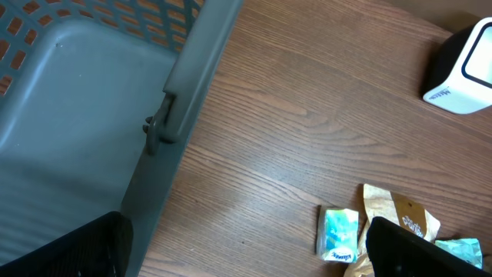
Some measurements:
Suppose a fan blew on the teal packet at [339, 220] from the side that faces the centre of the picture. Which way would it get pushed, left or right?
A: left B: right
B
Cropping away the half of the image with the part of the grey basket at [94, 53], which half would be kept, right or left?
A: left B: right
B
